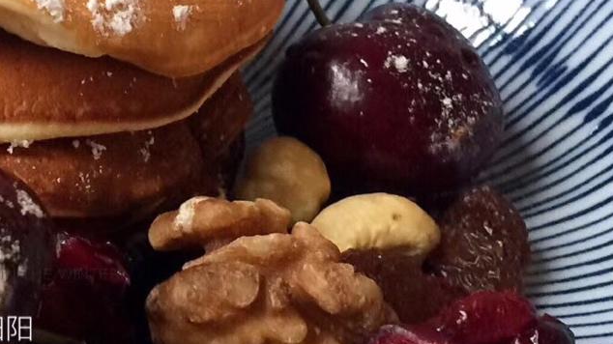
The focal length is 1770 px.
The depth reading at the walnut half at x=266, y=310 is 20.0 cm.
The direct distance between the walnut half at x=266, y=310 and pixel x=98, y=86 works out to 3.2 cm.
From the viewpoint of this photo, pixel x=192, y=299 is 19.6 cm away.
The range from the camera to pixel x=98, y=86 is 19.9 cm.
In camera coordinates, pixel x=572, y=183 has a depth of 24.8 cm.
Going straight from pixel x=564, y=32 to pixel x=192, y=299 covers 9.0 cm.
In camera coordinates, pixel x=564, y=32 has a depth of 25.9 cm.
